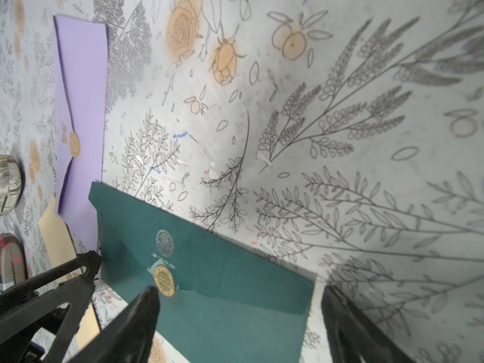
> If this photo were flipped left to right, would the round gold seal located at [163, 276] appear to the left or right of the purple envelope located at [80, 46]?
left
> If this photo were printed on thin paper and viewed through the back against a light, would the purple envelope located at [80, 46] appear to the left or right of the round gold seal?
right
> Sweeping your gaze down the frame from its upper edge, which would you notice first, the round gold seal or the purple envelope located at [80, 46]?
the purple envelope
> If the camera's far clipping plane were pulled steadily inward, which of the green envelope located at [234, 315] or the purple envelope located at [80, 46] would get clipped first?
the purple envelope
